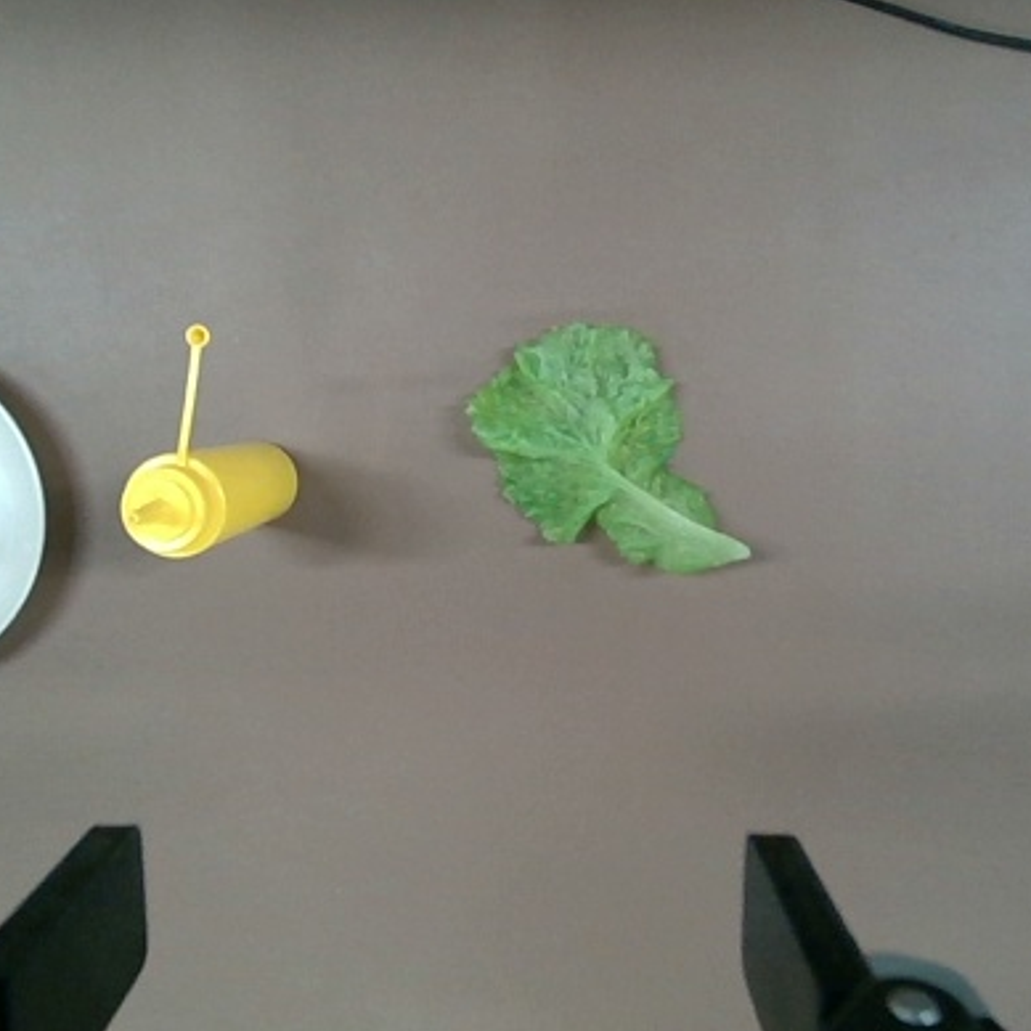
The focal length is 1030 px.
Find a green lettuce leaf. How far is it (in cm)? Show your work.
Location: (576, 420)
Edge pixels: (541, 338), (645, 564)
Span in pixels = √((645 − 541)² + (564 − 338)²) = 249 px
True span ≈ 14.1 cm
Distance = focal length × true span ÷ span in pixels = 1030 × 14.1 ÷ 249 = 58.3 cm
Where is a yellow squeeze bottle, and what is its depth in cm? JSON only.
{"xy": [186, 499], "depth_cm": 45.2}
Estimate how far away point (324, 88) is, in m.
0.582
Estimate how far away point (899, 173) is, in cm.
57.8
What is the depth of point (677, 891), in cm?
61.5
